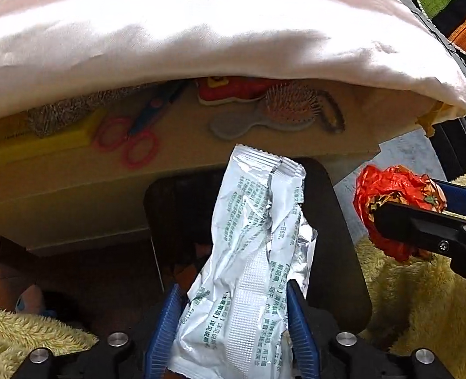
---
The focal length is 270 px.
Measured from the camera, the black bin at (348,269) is 247 mm away.
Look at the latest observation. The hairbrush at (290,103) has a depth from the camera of 292 mm.
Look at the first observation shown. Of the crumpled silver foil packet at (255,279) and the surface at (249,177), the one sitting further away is the surface at (249,177).
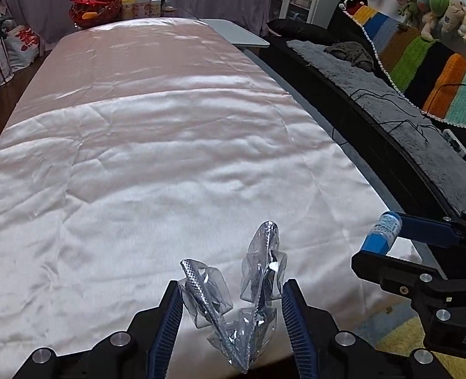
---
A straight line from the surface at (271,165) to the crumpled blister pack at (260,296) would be 232 mm long.
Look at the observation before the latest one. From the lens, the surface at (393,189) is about 131 mm away.
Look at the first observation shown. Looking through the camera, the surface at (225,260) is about 110 mm away.
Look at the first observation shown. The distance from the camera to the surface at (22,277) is 356 mm.
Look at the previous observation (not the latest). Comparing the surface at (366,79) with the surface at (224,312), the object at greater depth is the surface at (366,79).
